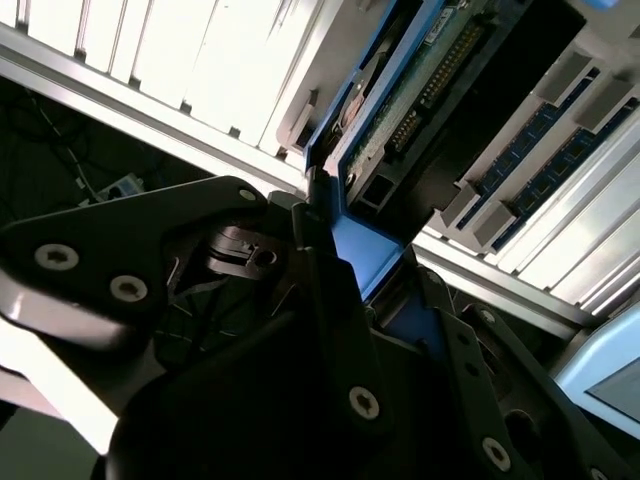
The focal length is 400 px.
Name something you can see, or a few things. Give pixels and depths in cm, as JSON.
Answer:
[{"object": "disk", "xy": [410, 100], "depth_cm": 12.1}]

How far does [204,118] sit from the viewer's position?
0.302m

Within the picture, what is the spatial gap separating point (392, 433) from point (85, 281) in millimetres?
55

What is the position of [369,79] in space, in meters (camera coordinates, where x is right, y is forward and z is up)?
(0.024, 0.183, 0.074)

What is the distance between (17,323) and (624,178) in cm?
39.2

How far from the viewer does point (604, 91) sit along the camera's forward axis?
27.0cm

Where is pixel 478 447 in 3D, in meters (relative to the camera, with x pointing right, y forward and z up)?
(0.027, 0.066, -0.036)

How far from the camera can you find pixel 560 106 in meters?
0.262

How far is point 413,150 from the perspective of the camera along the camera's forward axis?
0.119 metres

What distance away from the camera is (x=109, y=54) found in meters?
0.279

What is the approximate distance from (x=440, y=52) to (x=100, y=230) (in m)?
0.104

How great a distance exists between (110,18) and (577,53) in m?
0.315

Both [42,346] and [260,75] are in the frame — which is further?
[260,75]

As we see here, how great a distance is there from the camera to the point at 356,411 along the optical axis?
2.44 inches

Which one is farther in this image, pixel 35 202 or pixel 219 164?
pixel 35 202

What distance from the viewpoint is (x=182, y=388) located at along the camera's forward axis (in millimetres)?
61

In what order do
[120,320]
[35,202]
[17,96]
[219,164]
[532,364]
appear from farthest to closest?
[35,202] > [17,96] > [219,164] > [532,364] > [120,320]

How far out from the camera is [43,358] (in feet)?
0.208
